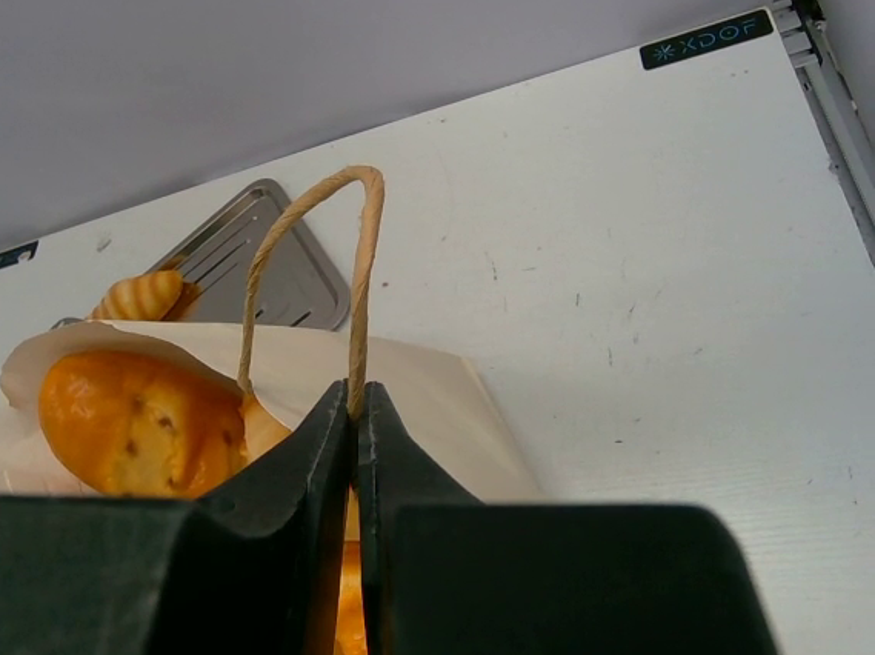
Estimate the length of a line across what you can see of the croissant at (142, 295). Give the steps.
True span ≈ 10.8 cm
Opposite edges: (105, 295), (197, 295)
Span in the image = 197 − 105 = 92 px
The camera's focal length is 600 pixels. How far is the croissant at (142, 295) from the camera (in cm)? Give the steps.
Distance = focal length × true span ÷ span in the image = 600 × 10.8 ÷ 92 = 70.4 cm
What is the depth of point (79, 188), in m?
0.83
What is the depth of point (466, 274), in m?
0.57
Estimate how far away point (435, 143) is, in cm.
66.1
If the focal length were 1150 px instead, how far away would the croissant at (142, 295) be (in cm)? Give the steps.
Distance = focal length × true span ÷ span in the image = 1150 × 10.8 ÷ 92 = 135.0 cm
